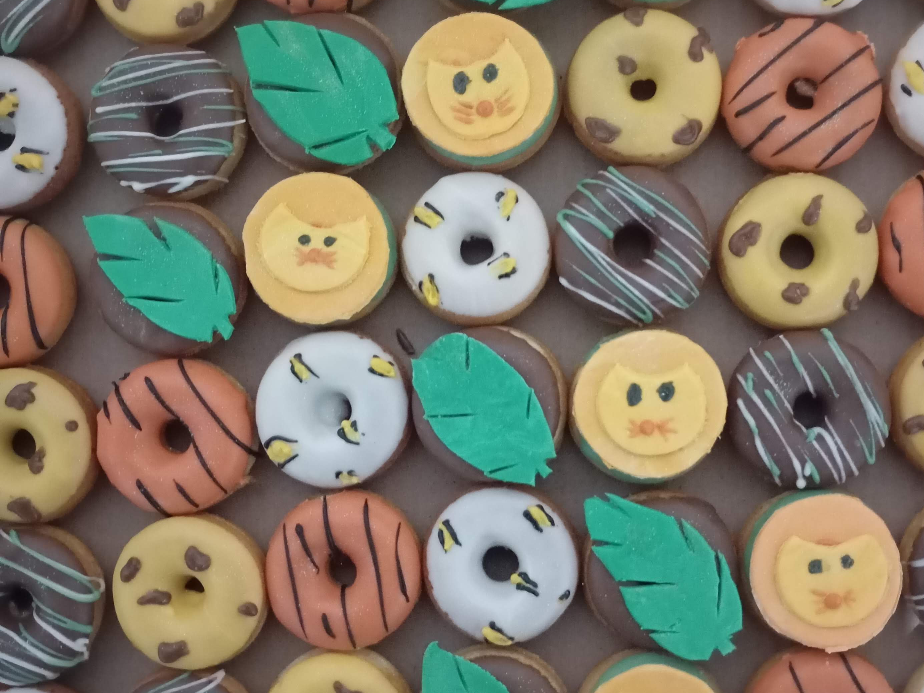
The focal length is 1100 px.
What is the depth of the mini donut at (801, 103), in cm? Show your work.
Opposite edges: (721, 93), (882, 93)
Actual span ~ 5.8 cm
Span in pixels = 882 - 721 = 161 px
Depth = focal length * actual span / span in pixels = 1100 * 5.8 / 161 = 39.6 cm
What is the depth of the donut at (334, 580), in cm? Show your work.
Opposite edges: (346, 490), (345, 650)
Actual span ~ 5.2 cm
Span in pixels = sqrt((346 - 345)**2 + (650 - 490)**2) = 160 px
Depth = focal length * actual span / span in pixels = 1100 * 5.2 / 160 = 35.8 cm
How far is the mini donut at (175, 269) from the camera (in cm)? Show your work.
Opposite edges: (92, 278), (246, 278)
Actual span ~ 5.5 cm
Span in pixels = 246 - 92 = 154 px
Depth = focal length * actual span / span in pixels = 1100 * 5.5 / 154 = 39.3 cm
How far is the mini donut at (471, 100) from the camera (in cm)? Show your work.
Opposite edges: (401, 91), (558, 91)
Actual span ~ 5.9 cm
Span in pixels = 558 - 401 = 157 px
Depth = focal length * actual span / span in pixels = 1100 * 5.9 / 157 = 41.3 cm
